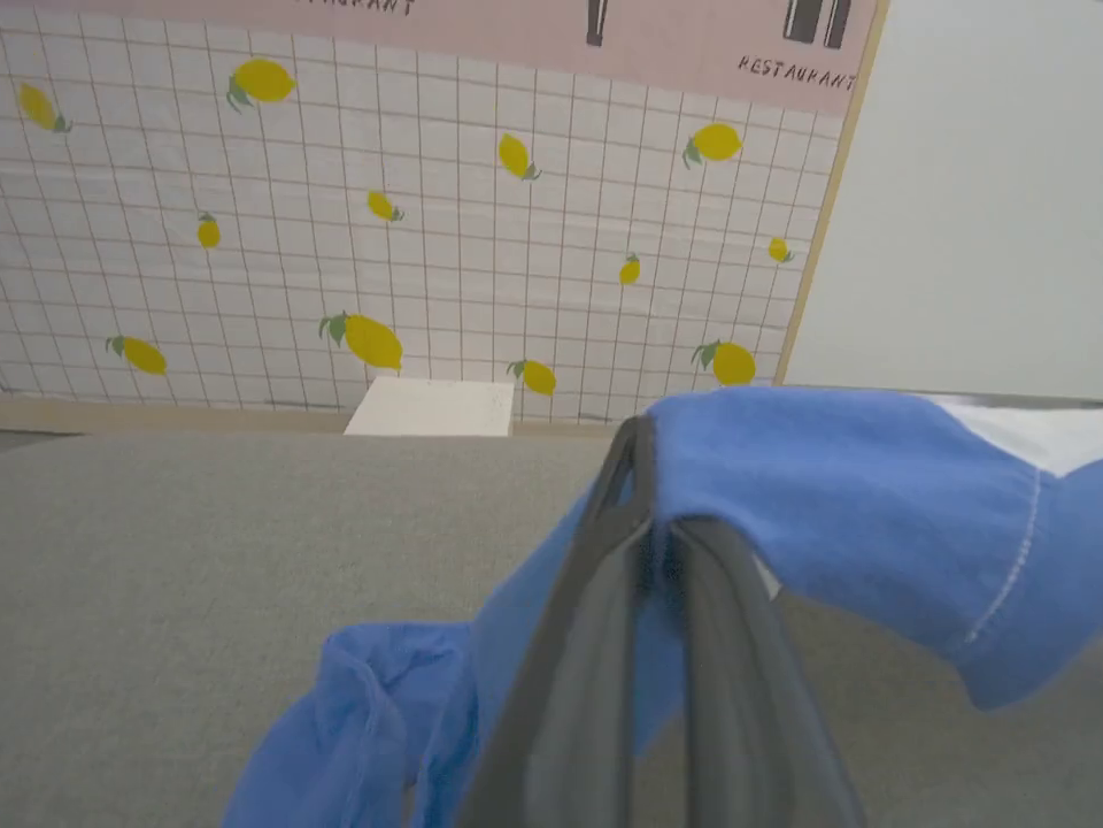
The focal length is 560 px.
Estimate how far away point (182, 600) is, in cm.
27.0
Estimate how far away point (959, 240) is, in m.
1.109
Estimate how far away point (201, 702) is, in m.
0.228
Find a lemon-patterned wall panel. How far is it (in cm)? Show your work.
Location: (364, 230)
Opposite edges: (340, 409), (375, 46)
Size in the image = √((375 - 340)² + (409 - 46)²) = 365 px
Actual size ≈ 53.5 cm
Depth = focal length × actual size / size in the image = 560 × 53.5 / 365 = 82.1 cm
